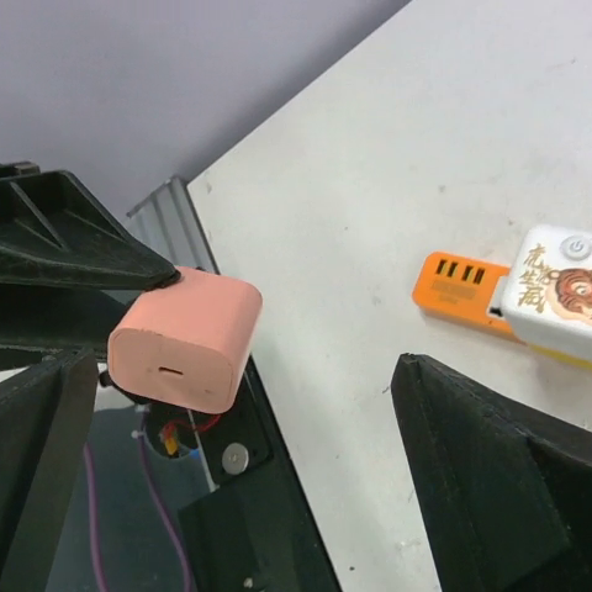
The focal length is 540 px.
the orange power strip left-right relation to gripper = Right.
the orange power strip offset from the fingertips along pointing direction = 20 centimeters.
